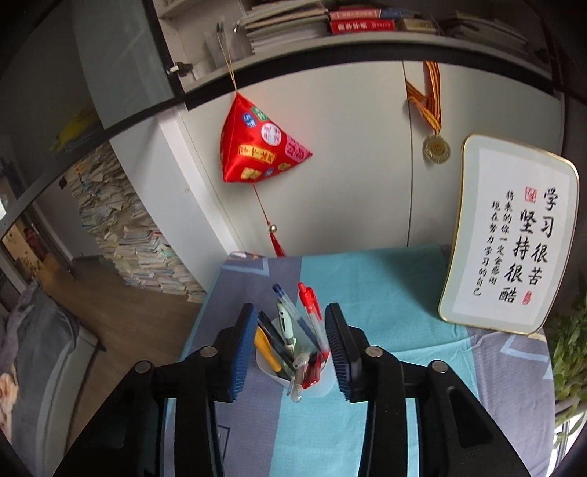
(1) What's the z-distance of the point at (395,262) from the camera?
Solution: 34.9 centimetres
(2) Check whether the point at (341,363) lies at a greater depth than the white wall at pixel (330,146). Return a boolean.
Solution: False
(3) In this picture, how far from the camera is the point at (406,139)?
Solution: 40.4 centimetres
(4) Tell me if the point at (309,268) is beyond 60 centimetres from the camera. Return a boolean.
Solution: False
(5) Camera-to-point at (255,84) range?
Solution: 38.4 centimetres
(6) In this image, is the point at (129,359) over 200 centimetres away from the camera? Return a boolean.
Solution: False
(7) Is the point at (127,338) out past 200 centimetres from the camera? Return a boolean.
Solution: False
